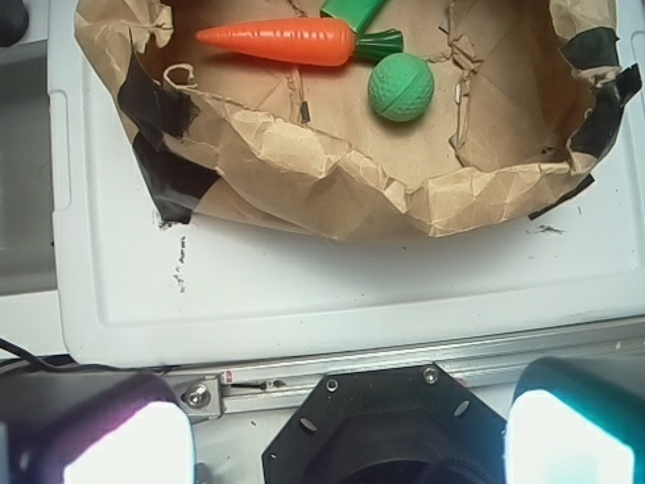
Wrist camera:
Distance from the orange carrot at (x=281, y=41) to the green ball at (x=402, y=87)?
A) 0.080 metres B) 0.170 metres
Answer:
A
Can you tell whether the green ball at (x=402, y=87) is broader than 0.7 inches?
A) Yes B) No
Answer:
A
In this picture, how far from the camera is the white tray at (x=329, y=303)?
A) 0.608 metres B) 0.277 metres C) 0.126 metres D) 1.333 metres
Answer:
B
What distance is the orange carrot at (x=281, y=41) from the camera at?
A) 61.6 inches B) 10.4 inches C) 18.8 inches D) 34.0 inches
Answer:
B
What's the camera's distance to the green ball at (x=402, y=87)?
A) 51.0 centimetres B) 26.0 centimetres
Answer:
B
